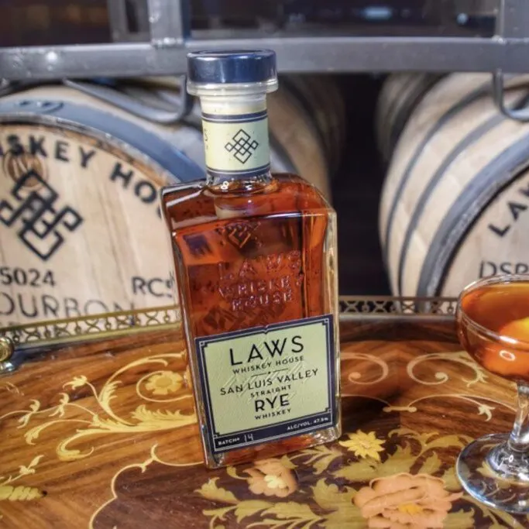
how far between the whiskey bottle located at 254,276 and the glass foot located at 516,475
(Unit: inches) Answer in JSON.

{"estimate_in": 7.3}

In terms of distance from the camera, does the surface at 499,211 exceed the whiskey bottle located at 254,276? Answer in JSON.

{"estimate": true}

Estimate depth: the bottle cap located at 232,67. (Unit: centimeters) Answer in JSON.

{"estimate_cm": 53.4}

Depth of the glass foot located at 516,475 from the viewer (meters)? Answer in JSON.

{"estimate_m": 0.596}

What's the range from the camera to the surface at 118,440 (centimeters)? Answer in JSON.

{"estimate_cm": 62.5}

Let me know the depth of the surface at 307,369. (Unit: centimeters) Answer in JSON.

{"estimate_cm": 60.7}

